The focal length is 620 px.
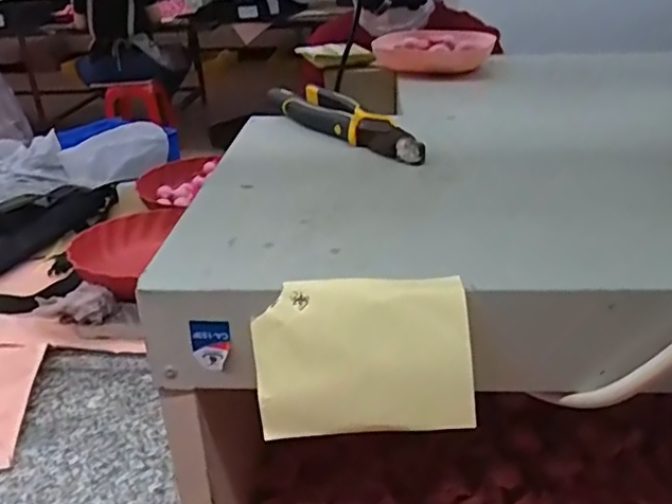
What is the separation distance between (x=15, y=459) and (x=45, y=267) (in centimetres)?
39.1

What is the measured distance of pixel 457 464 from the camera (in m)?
0.49

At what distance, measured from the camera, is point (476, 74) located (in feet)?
2.39

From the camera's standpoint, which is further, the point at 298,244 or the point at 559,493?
the point at 559,493

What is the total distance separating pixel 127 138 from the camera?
7.274 feet

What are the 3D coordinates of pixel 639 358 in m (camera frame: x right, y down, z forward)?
(0.140, 0.049, 0.287)

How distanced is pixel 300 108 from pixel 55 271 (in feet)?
1.78

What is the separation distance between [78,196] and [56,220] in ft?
0.18

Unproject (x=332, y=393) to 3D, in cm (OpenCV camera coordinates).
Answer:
(-0.2, 6.6, 28.9)

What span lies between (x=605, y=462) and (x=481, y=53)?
46.8 cm

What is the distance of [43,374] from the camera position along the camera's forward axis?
27.27 inches

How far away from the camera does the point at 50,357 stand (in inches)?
28.25

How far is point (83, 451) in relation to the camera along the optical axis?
1.909ft

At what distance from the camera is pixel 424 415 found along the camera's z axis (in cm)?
28.7

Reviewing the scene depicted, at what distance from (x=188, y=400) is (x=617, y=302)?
0.22 metres

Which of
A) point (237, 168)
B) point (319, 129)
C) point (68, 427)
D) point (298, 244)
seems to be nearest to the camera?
point (298, 244)

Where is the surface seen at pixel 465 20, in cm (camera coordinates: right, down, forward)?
(26.7, -47.6, 128.0)

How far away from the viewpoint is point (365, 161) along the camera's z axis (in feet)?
1.48

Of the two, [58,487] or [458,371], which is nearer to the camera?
[458,371]

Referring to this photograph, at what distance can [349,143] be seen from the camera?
47.7cm

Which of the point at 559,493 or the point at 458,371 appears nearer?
the point at 458,371

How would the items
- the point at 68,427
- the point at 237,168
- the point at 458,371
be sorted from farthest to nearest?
the point at 68,427 > the point at 237,168 > the point at 458,371

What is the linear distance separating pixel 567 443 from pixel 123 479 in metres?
0.38
